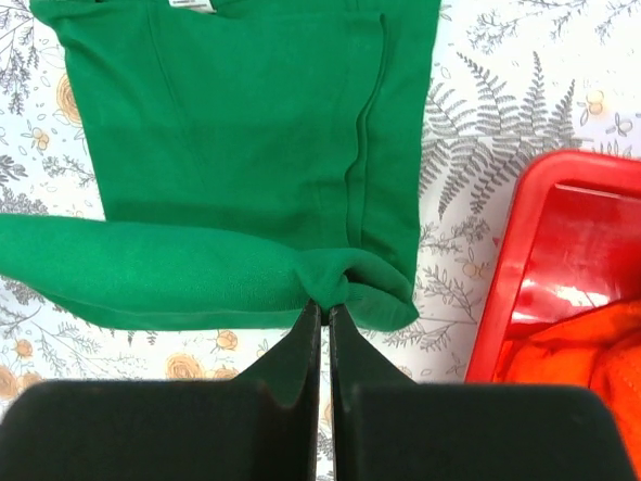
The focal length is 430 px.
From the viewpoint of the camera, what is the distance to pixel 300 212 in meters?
0.295

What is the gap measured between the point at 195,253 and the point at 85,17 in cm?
24.4

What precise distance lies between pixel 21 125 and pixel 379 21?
0.296 m

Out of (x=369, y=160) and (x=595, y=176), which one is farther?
(x=369, y=160)

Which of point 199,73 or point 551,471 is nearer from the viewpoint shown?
point 551,471

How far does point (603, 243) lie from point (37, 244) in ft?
0.985

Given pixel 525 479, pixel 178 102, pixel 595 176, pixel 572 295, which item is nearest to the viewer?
pixel 525 479

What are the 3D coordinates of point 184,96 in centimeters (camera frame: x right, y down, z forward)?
(-9.2, -9.8, 29.3)

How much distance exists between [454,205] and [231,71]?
0.169 meters

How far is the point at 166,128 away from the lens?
303 millimetres

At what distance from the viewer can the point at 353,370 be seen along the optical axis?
83mm

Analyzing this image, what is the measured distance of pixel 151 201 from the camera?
12.64 inches

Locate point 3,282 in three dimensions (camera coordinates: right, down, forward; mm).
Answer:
(-293, 39, 396)

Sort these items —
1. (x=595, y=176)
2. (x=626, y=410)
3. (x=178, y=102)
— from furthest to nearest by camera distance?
(x=178, y=102) → (x=626, y=410) → (x=595, y=176)

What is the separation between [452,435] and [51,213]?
41.1 centimetres

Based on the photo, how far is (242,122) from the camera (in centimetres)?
28.5

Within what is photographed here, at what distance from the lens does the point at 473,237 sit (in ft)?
0.913

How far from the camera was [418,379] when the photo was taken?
31.2 centimetres

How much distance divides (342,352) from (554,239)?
8.68 inches

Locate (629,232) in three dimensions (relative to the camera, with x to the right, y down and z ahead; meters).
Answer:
(0.186, -0.005, 0.250)

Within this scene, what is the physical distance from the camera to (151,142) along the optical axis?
30.9 cm

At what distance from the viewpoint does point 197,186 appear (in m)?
0.305

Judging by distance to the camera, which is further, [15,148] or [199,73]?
[15,148]
